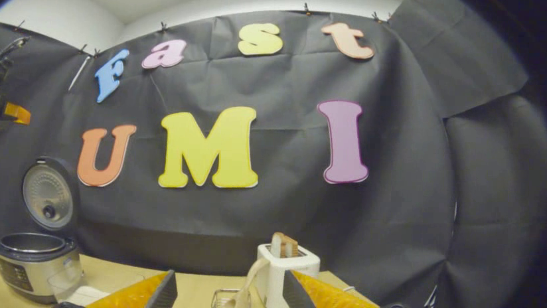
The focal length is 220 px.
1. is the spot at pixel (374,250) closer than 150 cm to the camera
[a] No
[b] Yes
[b] Yes
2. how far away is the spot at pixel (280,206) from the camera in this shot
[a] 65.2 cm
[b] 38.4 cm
[a] 65.2 cm
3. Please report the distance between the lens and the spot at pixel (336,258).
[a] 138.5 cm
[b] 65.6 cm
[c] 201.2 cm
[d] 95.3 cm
[b] 65.6 cm
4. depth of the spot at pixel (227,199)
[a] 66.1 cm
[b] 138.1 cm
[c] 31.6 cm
[a] 66.1 cm
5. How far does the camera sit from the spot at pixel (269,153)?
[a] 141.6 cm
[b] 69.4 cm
[b] 69.4 cm
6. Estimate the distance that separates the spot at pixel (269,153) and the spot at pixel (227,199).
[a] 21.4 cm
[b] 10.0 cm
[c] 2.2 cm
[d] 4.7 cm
[a] 21.4 cm
